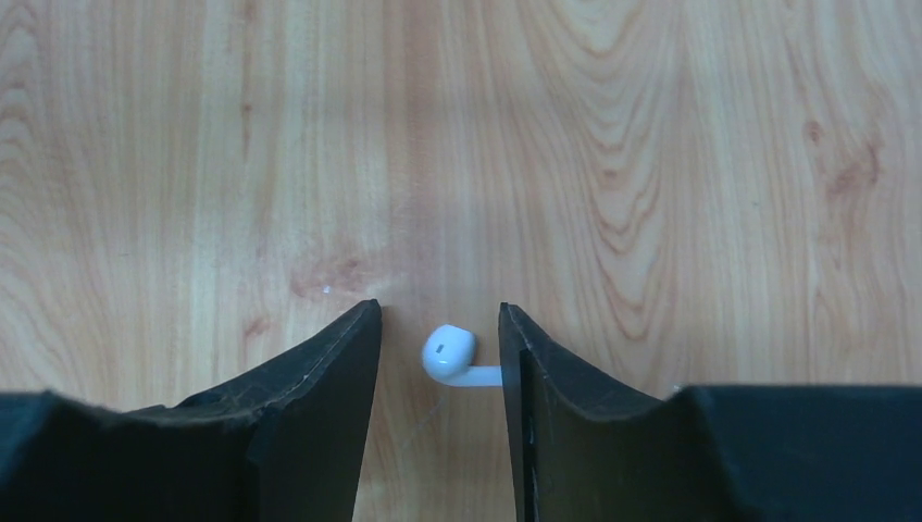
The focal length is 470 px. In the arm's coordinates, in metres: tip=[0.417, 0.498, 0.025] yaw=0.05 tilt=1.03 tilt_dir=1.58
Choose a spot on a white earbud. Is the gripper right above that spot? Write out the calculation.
White earbud: pixel (449, 347)
Going straight down, the gripper lands at: (437, 315)
Gap right in the image ≈ 0.003 m
Gap up in the image ≈ -0.010 m
Image right, in the arm's axes = (cos(yaw), sin(yaw)) = (cos(0.05), sin(0.05)) = (0.999, 0.050)
Image up, in the arm's axes = (-sin(yaw), cos(yaw)) = (-0.050, 0.999)
Move = gap right × image right + gap up × image up = 0.003 × (0.999, 0.050) + (-0.010) × (-0.050, 0.999) = (0.003, -0.010) m
Target = tip + move = (0.417, 0.498) + (0.003, -0.010) = (0.420, 0.488) m
Distance to move = √(0.003² + (-0.010)²) = 0.010 m
Lined up (within 0.02 m)? 0.010 < 0.02, so yes
